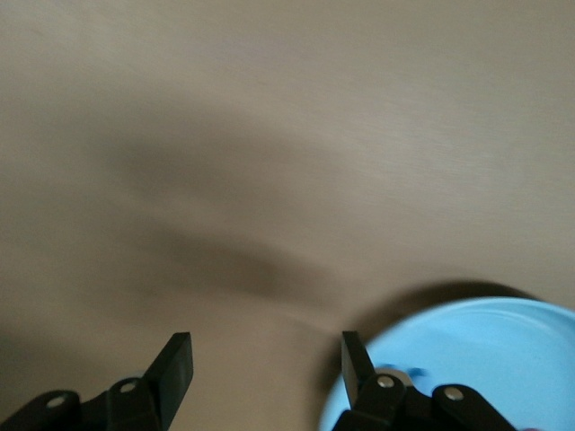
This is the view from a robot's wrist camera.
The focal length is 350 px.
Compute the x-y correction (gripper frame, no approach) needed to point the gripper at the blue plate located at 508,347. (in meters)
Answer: To center the blue plate located at 508,347 on the tool axis, the gripper moves 0.149m right and 0.029m down.
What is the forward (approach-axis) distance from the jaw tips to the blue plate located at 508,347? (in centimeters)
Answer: In the pointing direction, the distance still to close between the jaws and the blue plate located at 508,347 is 4.9cm.
